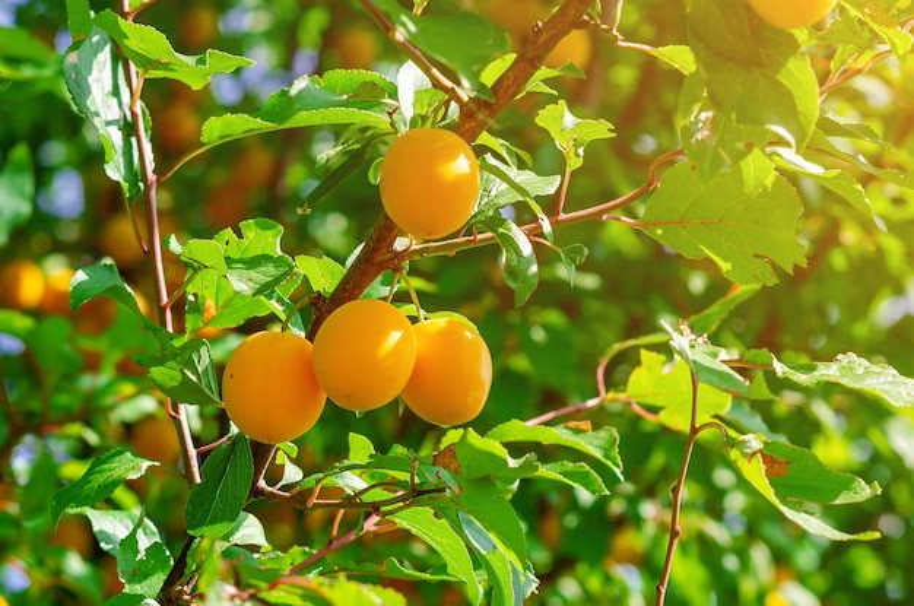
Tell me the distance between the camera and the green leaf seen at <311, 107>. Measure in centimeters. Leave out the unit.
45.0
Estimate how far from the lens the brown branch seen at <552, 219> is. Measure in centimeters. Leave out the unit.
49.1
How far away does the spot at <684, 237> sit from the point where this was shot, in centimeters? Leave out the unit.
49.5
